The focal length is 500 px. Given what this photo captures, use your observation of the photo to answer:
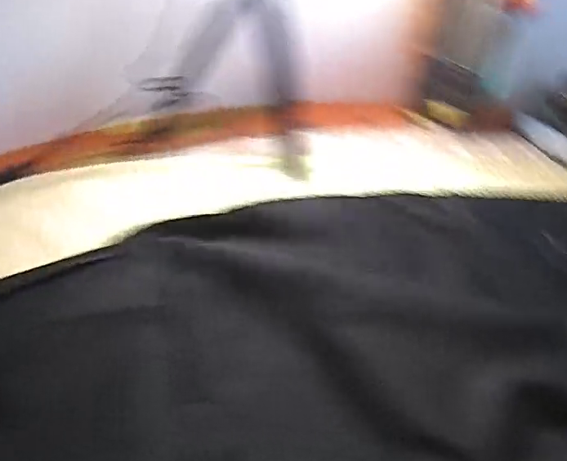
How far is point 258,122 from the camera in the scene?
1.454 feet

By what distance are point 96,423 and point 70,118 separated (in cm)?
33.4

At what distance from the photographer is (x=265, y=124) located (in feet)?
1.437

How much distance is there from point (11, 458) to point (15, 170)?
0.922 ft

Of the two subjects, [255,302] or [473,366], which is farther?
[255,302]

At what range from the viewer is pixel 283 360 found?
237 mm

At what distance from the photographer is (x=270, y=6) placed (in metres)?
0.445

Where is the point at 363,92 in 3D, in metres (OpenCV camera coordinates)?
(0.081, -0.152, 0.527)

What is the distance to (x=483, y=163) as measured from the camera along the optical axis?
409 mm

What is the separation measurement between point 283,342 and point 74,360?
108 millimetres

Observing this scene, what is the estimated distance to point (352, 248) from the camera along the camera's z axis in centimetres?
29.6

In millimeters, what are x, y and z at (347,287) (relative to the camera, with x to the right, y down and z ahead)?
(35, 31, 269)

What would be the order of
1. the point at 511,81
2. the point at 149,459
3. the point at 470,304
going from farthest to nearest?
1. the point at 511,81
2. the point at 470,304
3. the point at 149,459

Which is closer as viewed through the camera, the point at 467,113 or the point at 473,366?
the point at 473,366

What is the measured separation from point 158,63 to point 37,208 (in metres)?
0.188

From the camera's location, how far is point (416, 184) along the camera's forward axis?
36.5 centimetres

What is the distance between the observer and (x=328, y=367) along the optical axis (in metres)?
0.231

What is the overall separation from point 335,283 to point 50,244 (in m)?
0.183

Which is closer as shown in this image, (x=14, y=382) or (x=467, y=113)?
(x=14, y=382)

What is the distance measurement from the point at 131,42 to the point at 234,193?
0.203 m

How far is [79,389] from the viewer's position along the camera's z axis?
220 mm

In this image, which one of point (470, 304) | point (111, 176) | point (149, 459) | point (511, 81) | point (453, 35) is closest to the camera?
point (149, 459)

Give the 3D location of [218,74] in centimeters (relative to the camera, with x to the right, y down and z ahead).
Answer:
(-6.6, -15.6, 47.8)
